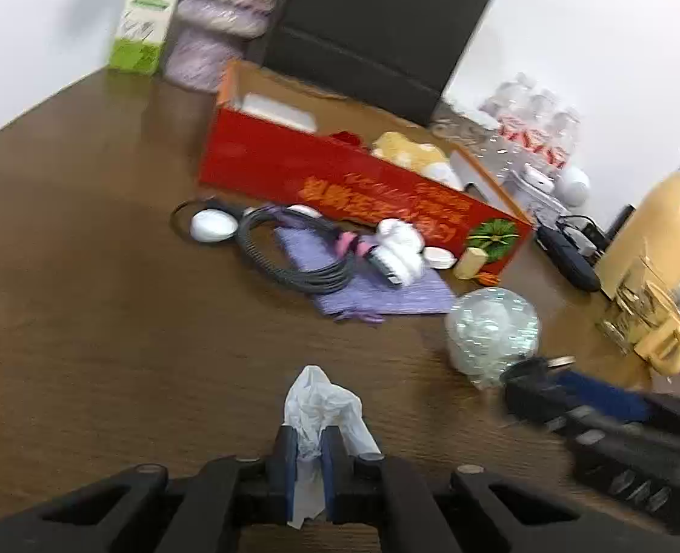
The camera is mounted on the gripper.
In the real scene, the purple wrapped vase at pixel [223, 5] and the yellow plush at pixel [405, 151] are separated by 0.307 m, point to point.
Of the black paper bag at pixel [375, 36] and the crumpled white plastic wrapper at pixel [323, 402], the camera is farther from the black paper bag.
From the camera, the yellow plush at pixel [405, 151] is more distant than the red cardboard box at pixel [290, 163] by 0.188 m.
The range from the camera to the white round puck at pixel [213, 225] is 0.299 m.
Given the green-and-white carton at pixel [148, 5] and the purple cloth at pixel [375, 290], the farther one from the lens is the green-and-white carton.
